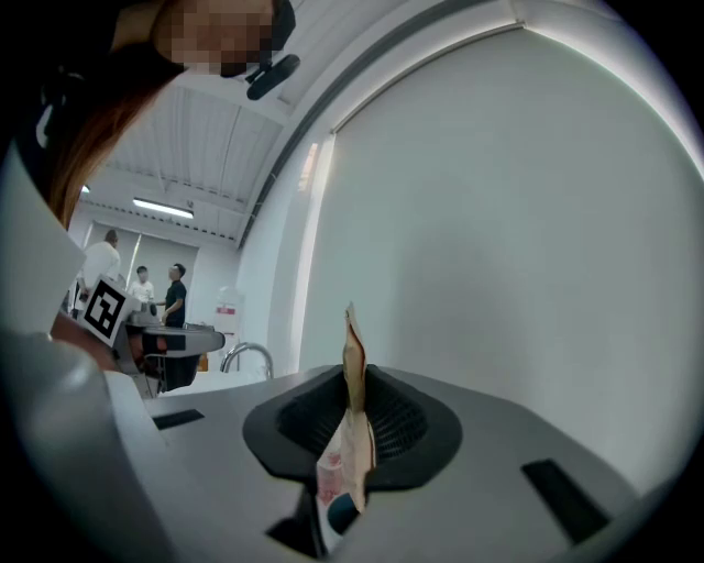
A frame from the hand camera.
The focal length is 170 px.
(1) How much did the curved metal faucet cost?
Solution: Can't tell from the photo.
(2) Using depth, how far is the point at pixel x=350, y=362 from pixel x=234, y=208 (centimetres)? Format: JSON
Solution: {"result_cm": 366.0}
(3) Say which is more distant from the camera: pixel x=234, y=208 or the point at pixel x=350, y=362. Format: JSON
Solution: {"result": "pixel x=234, y=208"}
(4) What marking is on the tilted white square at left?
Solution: A black-and-white blocky marker pattern.
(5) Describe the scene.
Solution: A fisheye view looks past a gripper with dark, ribbed jaws holding a thin tan item, with a large pale panel or blind behind it. A person with long hair and a blurred face leans in at the upper left. Farther back, a few people stand in a bright white room with a ceiling light.
